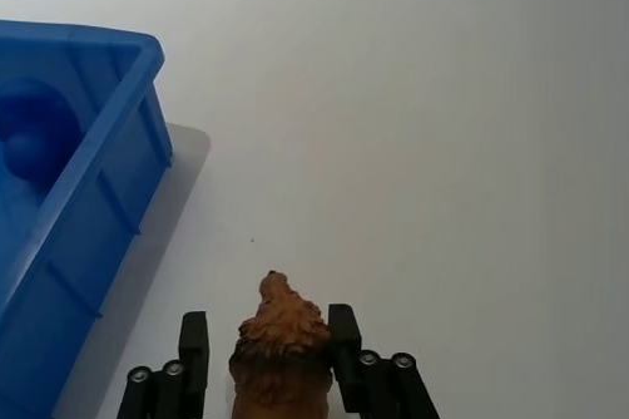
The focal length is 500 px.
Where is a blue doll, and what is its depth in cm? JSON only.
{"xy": [30, 127], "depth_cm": 26.1}
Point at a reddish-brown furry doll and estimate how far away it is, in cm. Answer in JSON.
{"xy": [281, 354], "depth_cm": 15.7}
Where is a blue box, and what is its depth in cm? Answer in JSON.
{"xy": [140, 49], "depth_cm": 23.6}
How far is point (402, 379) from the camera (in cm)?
14.0
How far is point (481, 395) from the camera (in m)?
0.19
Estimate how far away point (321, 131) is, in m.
0.29
